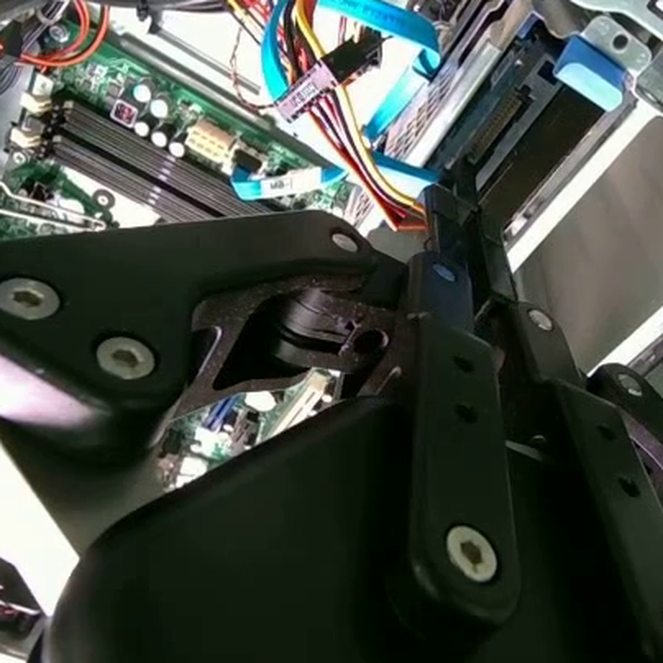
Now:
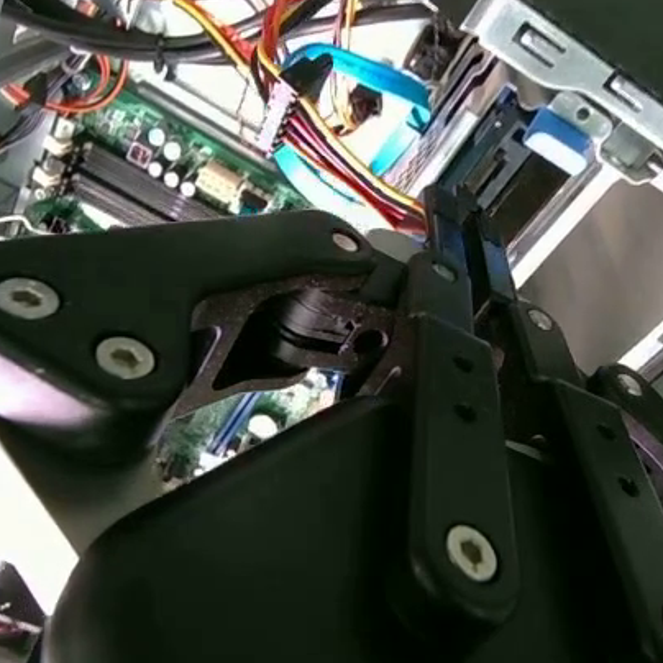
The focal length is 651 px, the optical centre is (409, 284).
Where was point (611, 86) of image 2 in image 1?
[656, 5]
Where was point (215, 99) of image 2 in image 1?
[204, 53]
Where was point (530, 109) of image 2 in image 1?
[561, 37]
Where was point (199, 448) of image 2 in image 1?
[194, 423]
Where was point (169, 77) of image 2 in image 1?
[154, 29]
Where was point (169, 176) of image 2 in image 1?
[157, 136]
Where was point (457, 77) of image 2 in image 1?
[468, 17]
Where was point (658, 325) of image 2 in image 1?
out of view
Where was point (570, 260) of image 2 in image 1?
[582, 218]
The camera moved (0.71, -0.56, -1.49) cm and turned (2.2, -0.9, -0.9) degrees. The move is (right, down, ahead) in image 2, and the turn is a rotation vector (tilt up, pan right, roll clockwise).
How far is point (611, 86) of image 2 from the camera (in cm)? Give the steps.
In image 1: (656, 5)
Lens distortion: small
Corrected for the turn = (656, 5) rotated by (-2.2, 0.9, 0.9) degrees = (668, 36)
Disparity in x = 668 - 611 = 57 px
Pixels from centre = 668 - 409 = 259 px
Depth = (focal length * move right - pixels from centre * move ahead) / disparity = (651 * 0.71 - 259 * (-1.49)) / 57 = (462.21 - (-385.91)) / 57 = 848.12 / 57 = 14.9 cm
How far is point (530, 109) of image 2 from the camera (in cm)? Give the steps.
In image 1: (561, 37)
Lens distortion: small
Corrected for the turn = (561, 37) rotated by (-2.2, 0.9, 0.9) degrees = (573, 67)
Disparity in x = 573 - 530 = 43 px
Pixels from centre = 573 - 409 = 164 px
Depth = (focal length * move right - pixels from centre * move ahead) / disparity = (651 * 0.71 - 164 * (-1.49)) / 43 = (462.21 - (-244.36)) / 43 = 706.57 / 43 = 16.4 cm
